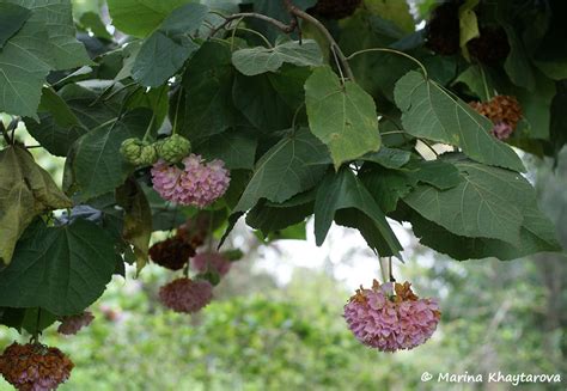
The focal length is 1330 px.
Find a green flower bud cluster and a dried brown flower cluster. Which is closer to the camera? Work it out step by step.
Green flower bud cluster: at (156, 151), depth ≈ 176.3 cm
Dried brown flower cluster: at (489, 46), depth ≈ 223.7 cm
Compare the depths: 176.3 < 223.7
Closer to the camera: green flower bud cluster
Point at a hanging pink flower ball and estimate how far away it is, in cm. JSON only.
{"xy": [391, 317], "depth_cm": 166.0}
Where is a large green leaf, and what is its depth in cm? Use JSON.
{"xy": [477, 202], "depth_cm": 164.4}
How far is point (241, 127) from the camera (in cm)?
184.6
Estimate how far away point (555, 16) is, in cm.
228.2
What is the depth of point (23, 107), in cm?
164.0
